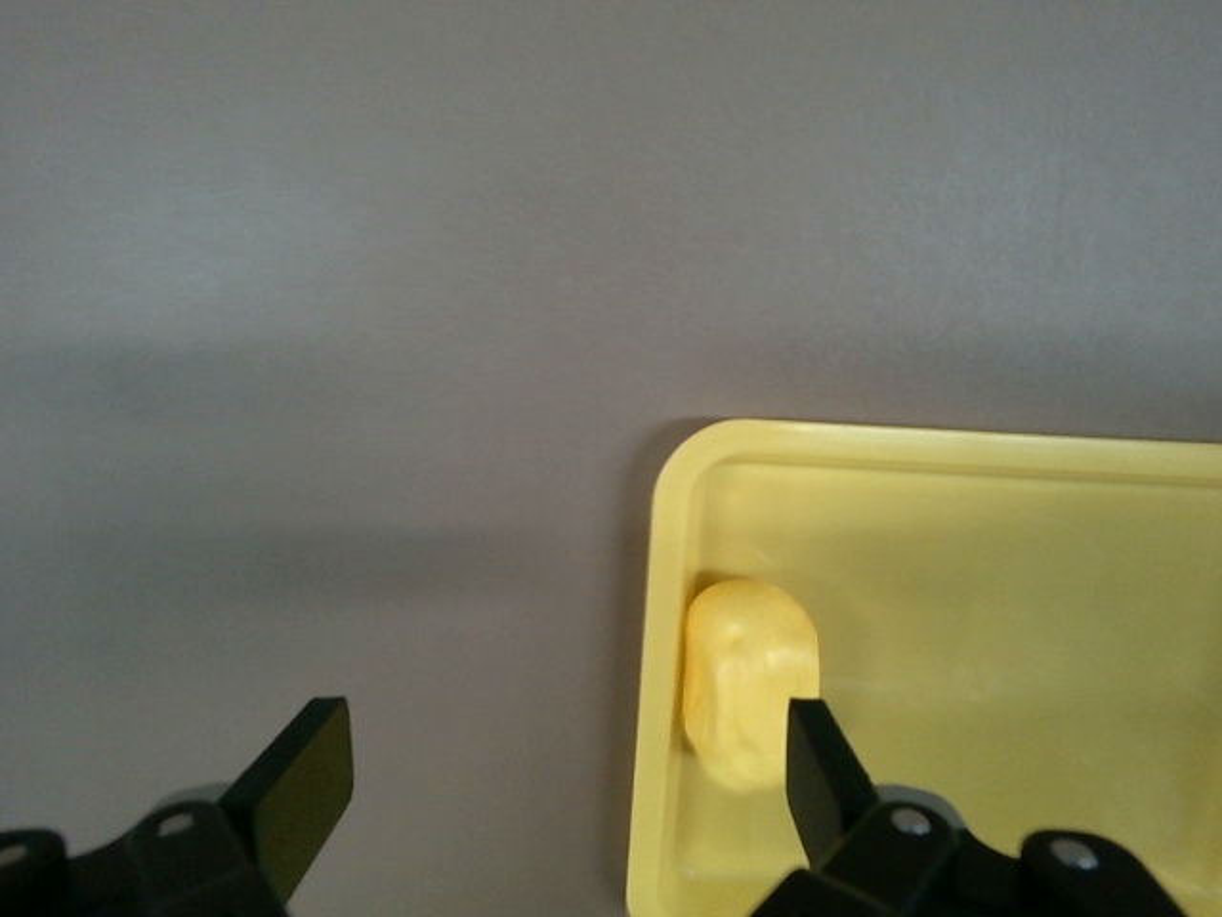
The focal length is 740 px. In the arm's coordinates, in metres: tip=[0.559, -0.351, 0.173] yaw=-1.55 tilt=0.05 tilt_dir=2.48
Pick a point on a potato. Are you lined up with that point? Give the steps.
Potato: pixel (749, 677)
Where the gripper would land: (606, 553)
Gap right in the image ~ 0.060 m
Gap up in the image ~ -0.042 m
Image right, in the arm's axes = (cos(yaw), sin(yaw)) = (cos(-1.55), sin(-1.55)) = (0.021, -1.000)
Image up, in the arm's axes = (-sin(yaw), cos(yaw)) = (1.000, 0.021)
Move = gap right * image right + gap up * image up = 0.060 * (0.021, -1.000) + (-0.042) * (1.000, 0.021) = (-0.041, -0.061) m
Goal = tip + move = (0.559, -0.351) + (-0.041, -0.061) = (0.518, -0.412) m
Length of the move = sqrt((-0.041)**2 + (-0.061)**2) = 0.073 m
Lined up (within 0.02 m)? 0.073 >= 0.02, so no
